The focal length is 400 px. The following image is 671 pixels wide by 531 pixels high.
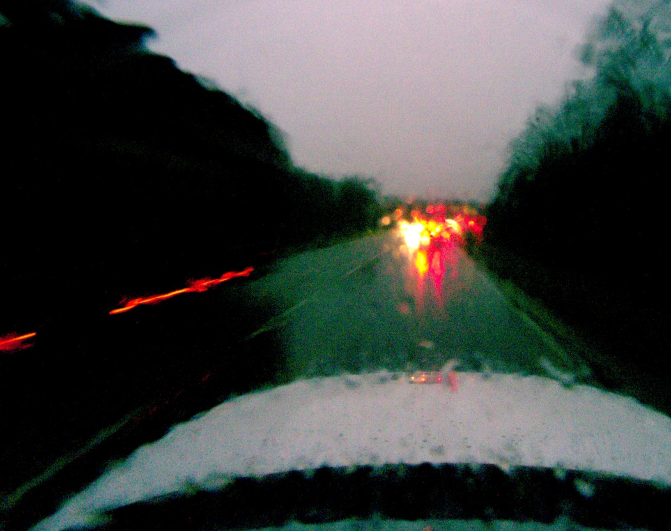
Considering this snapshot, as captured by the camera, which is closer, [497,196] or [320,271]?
[320,271]

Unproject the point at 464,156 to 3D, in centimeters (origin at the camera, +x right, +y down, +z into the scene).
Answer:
(1087, -898, 3172)

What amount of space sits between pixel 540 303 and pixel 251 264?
18.1 ft

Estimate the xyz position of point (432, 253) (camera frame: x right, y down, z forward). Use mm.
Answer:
(6400, -710, 25512)

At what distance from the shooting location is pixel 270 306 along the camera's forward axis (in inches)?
299

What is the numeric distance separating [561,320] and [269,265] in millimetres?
5622

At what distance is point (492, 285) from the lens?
9092mm

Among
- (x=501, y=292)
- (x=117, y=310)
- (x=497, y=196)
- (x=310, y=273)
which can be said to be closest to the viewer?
(x=117, y=310)

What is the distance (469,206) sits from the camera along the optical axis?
1263 inches

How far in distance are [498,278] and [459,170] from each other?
945 inches

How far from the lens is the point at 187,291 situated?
6022mm

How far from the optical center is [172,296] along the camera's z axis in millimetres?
5630

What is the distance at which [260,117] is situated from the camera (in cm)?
784

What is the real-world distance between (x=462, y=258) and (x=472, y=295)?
3.17 m

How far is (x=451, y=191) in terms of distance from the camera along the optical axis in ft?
106

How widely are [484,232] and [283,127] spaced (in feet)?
88.5

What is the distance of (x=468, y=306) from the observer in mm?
32460

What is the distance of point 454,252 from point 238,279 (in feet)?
91.9

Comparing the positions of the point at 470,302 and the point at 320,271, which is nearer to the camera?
the point at 320,271

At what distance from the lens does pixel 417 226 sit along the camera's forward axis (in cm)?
6967

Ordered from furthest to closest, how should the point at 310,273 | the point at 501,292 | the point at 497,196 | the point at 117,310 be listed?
the point at 497,196
the point at 310,273
the point at 501,292
the point at 117,310

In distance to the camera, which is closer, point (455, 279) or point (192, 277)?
point (192, 277)

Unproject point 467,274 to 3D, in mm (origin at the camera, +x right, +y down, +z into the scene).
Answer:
(11281, 875, 32674)
